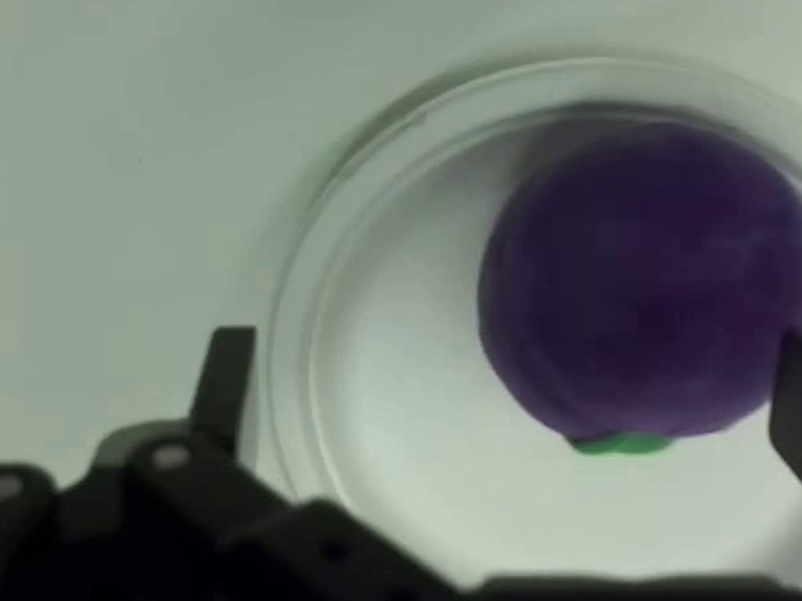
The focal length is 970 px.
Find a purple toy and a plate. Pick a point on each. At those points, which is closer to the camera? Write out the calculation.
Purple toy: at (652, 278), depth ≈ 20.3 cm
Plate: at (401, 409), depth ≈ 28.7 cm
Compare the depths: 20.3 < 28.7
Answer: purple toy
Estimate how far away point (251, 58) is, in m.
0.273
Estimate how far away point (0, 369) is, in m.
0.318
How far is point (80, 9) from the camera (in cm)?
28.1
